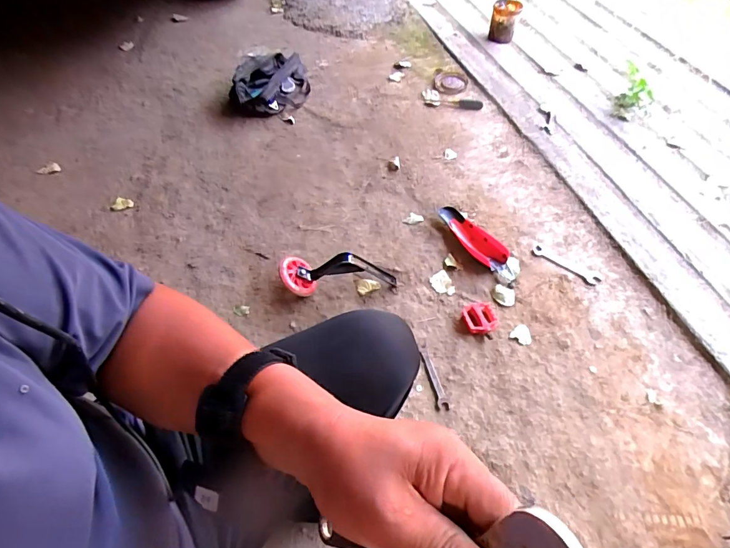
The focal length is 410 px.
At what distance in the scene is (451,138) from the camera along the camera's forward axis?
4.615ft

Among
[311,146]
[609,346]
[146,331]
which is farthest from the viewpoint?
[311,146]

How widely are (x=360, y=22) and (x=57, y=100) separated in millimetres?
1284

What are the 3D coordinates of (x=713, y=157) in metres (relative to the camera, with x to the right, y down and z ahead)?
(1.090, -0.364, 1.278)

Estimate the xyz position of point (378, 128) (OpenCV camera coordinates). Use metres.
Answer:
(0.048, -0.523, 1.479)

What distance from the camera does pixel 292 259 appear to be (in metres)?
1.04

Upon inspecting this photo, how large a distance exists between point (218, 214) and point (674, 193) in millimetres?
1339

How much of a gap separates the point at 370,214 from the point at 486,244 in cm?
34.3

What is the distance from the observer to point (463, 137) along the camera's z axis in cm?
140.8

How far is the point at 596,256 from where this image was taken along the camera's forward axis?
1.09 m

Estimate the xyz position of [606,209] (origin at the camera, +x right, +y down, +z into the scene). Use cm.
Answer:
(68.5, -18.3, 116.2)

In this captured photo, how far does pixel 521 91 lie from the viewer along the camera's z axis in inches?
57.72

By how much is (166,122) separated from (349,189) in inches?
28.30

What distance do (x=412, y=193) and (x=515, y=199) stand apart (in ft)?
0.99

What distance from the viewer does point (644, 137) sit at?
1.34m

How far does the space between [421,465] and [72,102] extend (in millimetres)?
1855

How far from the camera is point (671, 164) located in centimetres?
127.8

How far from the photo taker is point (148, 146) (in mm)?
1369

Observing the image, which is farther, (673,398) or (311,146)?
(311,146)

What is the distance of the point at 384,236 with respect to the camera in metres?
1.16

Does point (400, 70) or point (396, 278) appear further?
point (400, 70)

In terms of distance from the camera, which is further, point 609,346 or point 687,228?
point 687,228

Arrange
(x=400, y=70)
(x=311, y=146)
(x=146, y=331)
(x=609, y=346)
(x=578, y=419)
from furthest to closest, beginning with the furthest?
(x=400, y=70), (x=311, y=146), (x=609, y=346), (x=578, y=419), (x=146, y=331)
